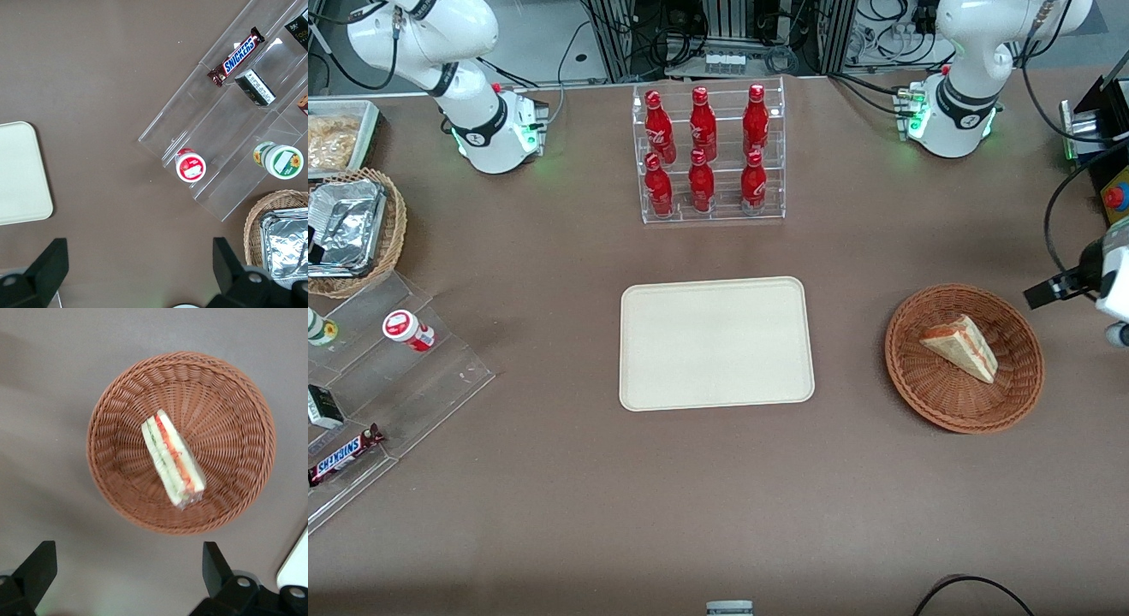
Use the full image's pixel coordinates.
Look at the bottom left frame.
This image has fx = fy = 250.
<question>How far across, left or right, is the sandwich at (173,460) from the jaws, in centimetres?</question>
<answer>right 4.6 cm</answer>
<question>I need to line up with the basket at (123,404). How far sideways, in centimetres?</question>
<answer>left 3.0 cm</answer>
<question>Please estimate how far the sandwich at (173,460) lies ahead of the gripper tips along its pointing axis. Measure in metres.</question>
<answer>around 0.199 m</answer>
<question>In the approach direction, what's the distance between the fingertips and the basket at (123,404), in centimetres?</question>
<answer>around 27.3 cm</answer>
